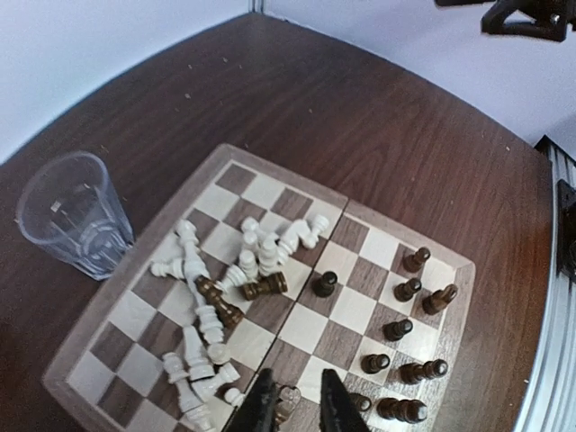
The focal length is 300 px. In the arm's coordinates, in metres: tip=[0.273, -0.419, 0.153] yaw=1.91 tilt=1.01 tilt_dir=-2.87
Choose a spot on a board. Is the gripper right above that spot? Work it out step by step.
Board: pixel (104, 375)
Where the gripper would land: (283, 391)
Gap right in the image ~ -0.134 m
Gap up in the image ~ -0.005 m, ignoring height (the point only appears above the landing spot because of the viewpoint)
Image right, in the arm's axes = (cos(yaw), sin(yaw)) = (cos(1.91), sin(1.91)) = (-0.333, 0.943)
Image up, in the arm's axes = (-sin(yaw), cos(yaw)) = (-0.943, -0.333)
Move = gap right * image right + gap up * image up = -0.134 * (-0.333, 0.943) + (-0.005) * (-0.943, -0.333) = (0.049, -0.125) m
Goal = tip + move = (0.273, -0.419) + (0.049, -0.125) = (0.322, -0.544) m
Distance to move = sqrt(0.049**2 + (-0.125)**2) = 0.134 m
Lined up (within 0.02 m)? 0.134 >= 0.02, so no
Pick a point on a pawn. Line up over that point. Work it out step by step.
Pawn: pixel (394, 330)
Where the gripper would land: (283, 391)
Gap right in the image ~ 0.082 m
Gap up in the image ~ 0.042 m
Image right, in the arm's axes = (cos(yaw), sin(yaw)) = (cos(1.91), sin(1.91)) = (-0.333, 0.943)
Image up, in the arm's axes = (-sin(yaw), cos(yaw)) = (-0.943, -0.333)
Move = gap right * image right + gap up * image up = 0.082 * (-0.333, 0.943) + 0.042 * (-0.943, -0.333) = (-0.067, 0.063) m
Goal = tip + move = (0.273, -0.419) + (-0.067, 0.063) = (0.206, -0.356) m
Distance to move = sqrt((-0.067)**2 + 0.063**2) = 0.092 m
Lined up to begin with (within 0.02 m)? 0.092 >= 0.02, so no
